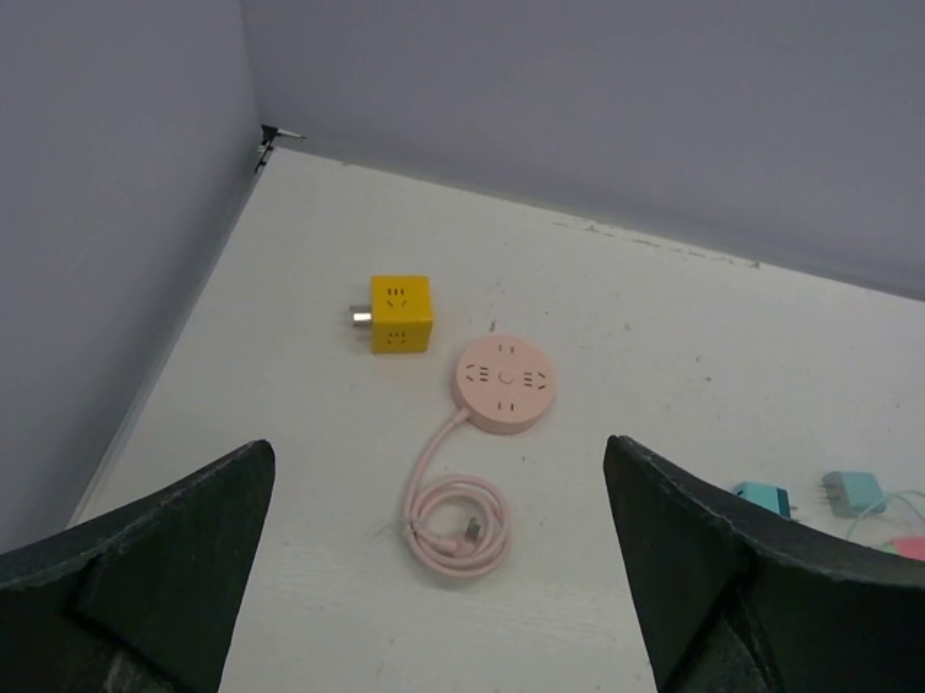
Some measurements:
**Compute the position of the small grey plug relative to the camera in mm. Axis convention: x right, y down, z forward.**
(-118, -39, 577)

